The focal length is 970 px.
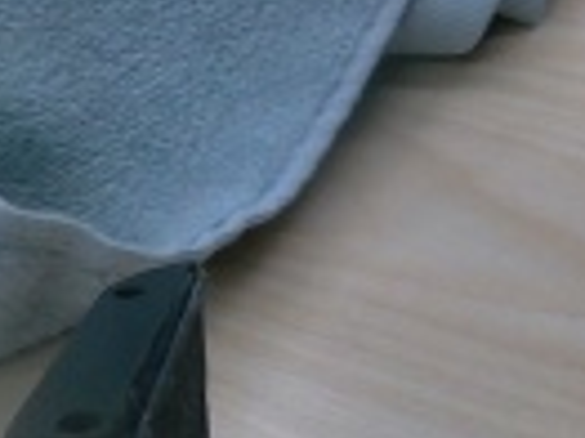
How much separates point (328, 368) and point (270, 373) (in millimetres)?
11

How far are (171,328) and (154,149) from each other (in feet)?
0.358

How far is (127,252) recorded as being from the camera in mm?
170

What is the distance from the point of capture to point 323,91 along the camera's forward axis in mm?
201

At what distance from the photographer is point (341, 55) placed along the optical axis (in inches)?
7.96

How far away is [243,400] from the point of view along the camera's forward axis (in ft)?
0.562

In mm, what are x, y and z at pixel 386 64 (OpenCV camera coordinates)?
(22, -35, 227)

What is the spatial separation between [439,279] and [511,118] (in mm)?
45

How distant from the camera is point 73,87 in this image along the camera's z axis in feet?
0.623

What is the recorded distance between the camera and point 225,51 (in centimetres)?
19.8

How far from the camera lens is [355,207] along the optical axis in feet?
0.647

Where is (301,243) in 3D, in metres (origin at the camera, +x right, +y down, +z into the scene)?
(0.002, 0.005, 0.194)

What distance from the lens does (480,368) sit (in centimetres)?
16.6

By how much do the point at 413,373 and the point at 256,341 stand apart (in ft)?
0.098

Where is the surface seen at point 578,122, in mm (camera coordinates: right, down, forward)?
(60, -20, 201)

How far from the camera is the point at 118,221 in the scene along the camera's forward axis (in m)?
0.192
